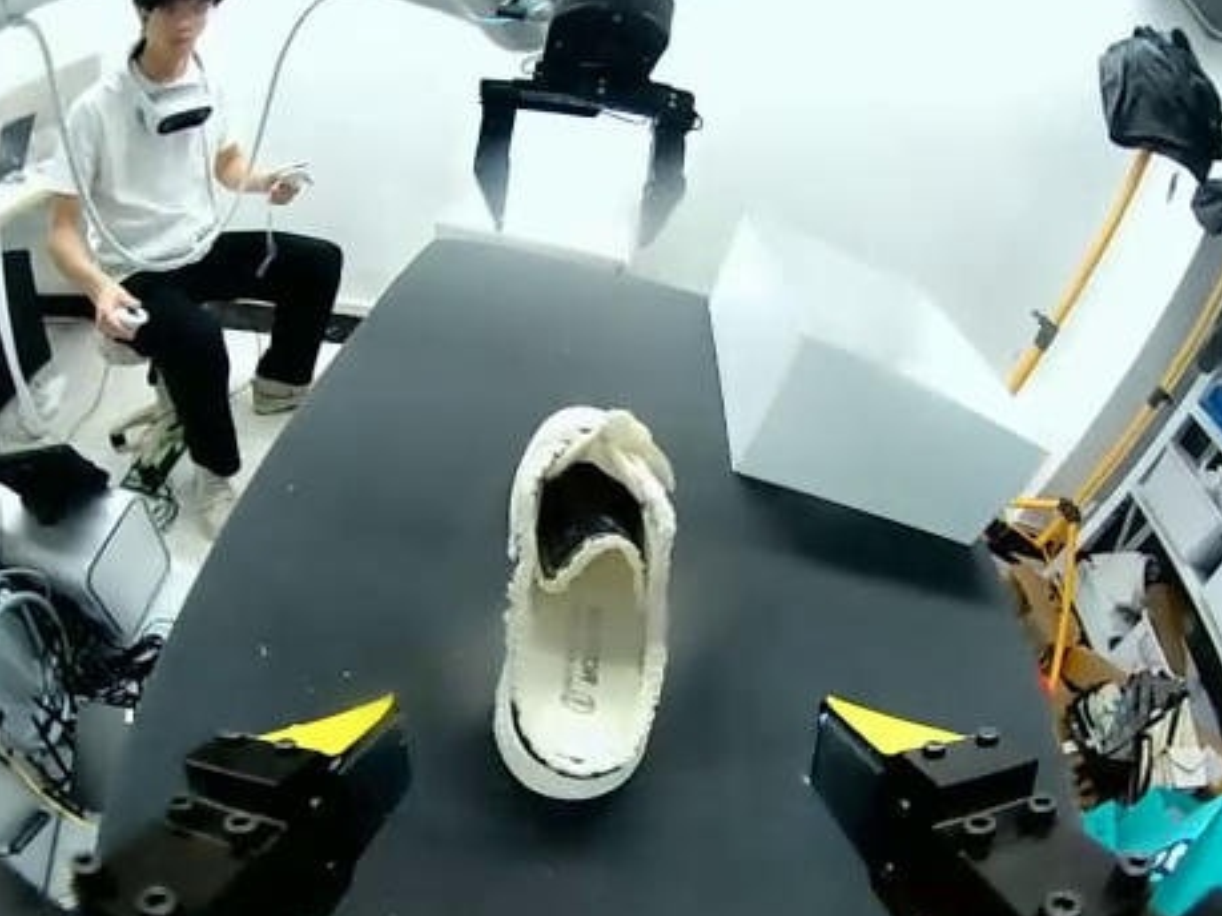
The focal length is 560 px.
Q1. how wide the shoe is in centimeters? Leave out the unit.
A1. 7.7

